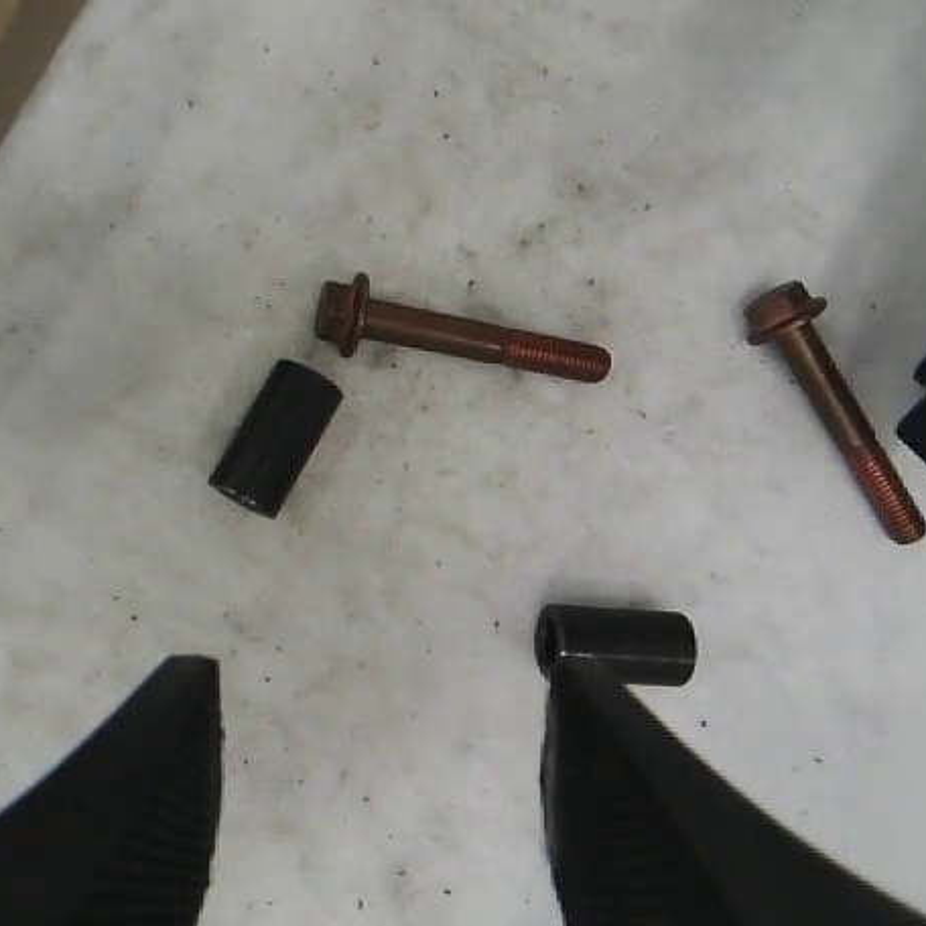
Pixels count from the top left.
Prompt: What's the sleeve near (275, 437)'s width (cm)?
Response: 1.7cm

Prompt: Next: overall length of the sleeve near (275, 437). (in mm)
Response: 35mm

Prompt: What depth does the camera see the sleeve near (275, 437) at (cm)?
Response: 22.3cm

